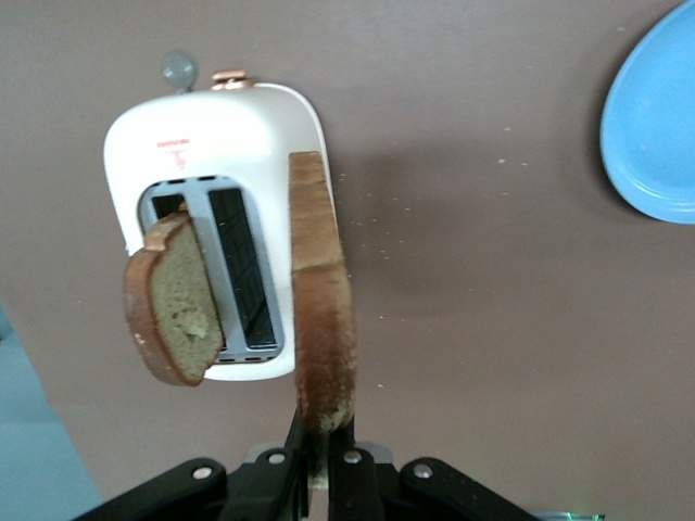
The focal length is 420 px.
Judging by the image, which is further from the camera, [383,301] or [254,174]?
[383,301]

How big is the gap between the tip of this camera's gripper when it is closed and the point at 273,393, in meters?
0.414

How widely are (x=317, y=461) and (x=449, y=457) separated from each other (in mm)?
505

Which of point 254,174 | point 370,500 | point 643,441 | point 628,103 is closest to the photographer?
point 370,500

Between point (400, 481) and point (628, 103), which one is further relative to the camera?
point (628, 103)

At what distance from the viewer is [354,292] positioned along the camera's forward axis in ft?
1.579

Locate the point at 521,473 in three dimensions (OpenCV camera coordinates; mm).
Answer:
(234, 286, 571)

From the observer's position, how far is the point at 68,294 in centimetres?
51.8

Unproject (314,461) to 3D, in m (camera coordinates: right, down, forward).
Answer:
(-0.011, 0.062, 0.131)

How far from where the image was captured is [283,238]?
28.6 centimetres

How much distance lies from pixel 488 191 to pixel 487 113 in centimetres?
7.5

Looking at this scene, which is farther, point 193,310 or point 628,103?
point 628,103

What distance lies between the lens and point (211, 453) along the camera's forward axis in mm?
610

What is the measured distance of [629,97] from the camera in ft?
1.202

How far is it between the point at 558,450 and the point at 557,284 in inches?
9.72

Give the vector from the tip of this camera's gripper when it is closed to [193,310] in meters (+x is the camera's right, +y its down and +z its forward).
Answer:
(-0.098, -0.031, 0.124)

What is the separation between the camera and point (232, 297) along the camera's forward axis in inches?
12.34

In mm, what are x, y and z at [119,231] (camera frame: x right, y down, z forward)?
(-263, -38, 477)

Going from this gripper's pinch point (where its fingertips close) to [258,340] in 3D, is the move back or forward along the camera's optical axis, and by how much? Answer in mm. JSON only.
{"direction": "forward", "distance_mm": 168}

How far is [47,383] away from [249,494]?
0.640 metres

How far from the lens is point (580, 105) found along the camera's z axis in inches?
15.11

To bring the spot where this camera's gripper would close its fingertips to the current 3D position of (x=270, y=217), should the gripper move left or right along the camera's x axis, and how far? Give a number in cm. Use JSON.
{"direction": "left", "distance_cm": 4.3}

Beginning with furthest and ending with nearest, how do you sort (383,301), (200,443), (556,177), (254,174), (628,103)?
(200,443) → (383,301) → (556,177) → (628,103) → (254,174)

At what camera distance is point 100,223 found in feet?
1.555

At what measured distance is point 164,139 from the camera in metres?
0.266

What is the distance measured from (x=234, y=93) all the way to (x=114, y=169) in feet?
0.310

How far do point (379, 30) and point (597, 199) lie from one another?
267 mm
